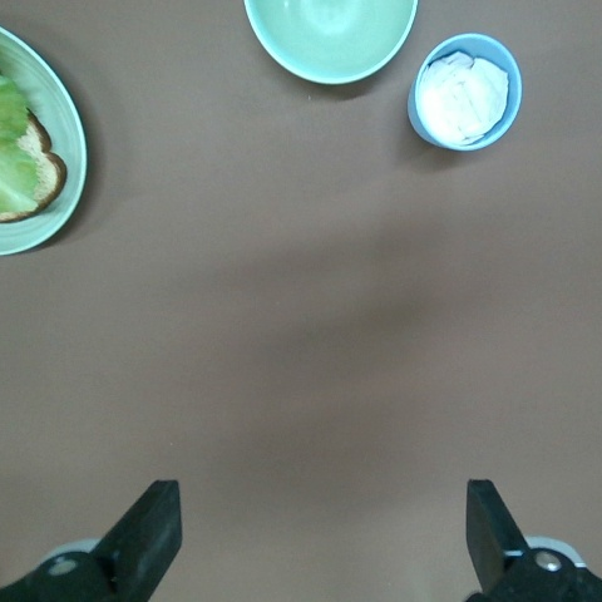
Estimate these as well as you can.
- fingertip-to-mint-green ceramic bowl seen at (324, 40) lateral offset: left: 17 millimeters
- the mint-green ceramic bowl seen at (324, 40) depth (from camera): 415 millimeters
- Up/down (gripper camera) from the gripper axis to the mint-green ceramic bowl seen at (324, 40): up
